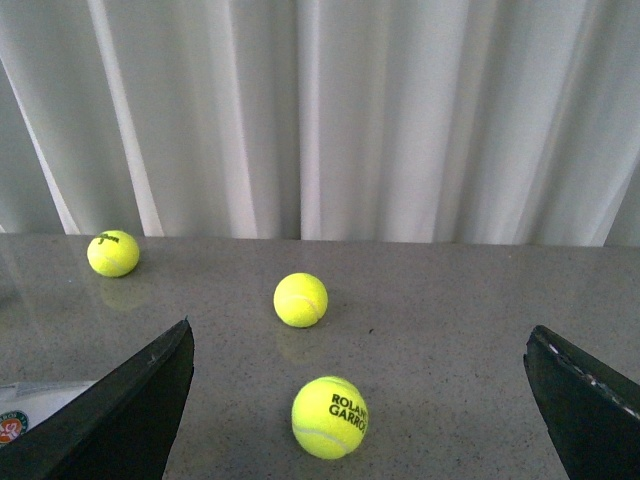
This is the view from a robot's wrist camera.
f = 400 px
To bring the tool in line with the can at 29,409, nudge it left.
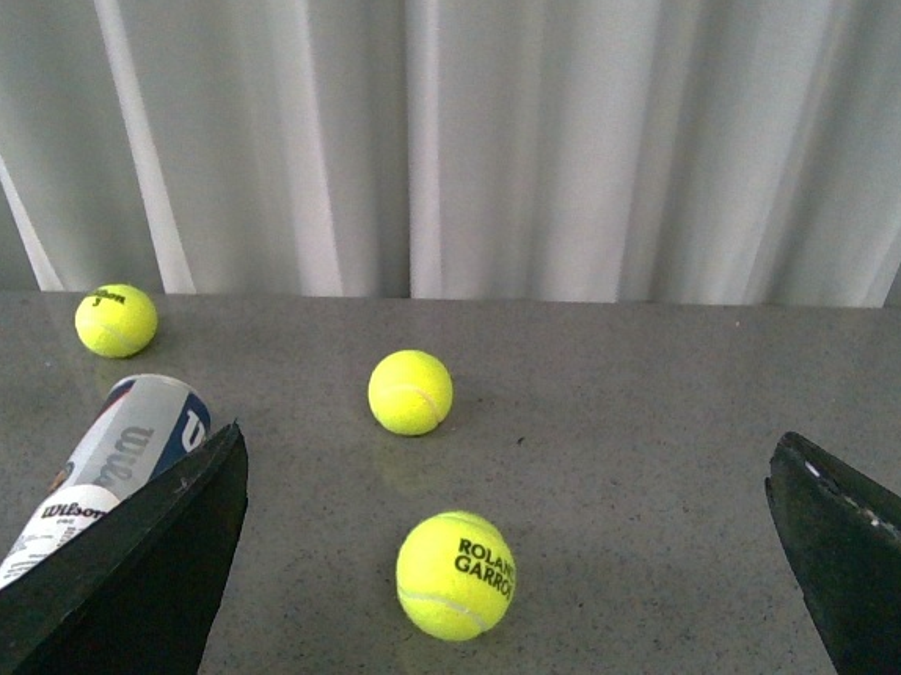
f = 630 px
To bring the tool in line with the can at 116,456, nudge it left.
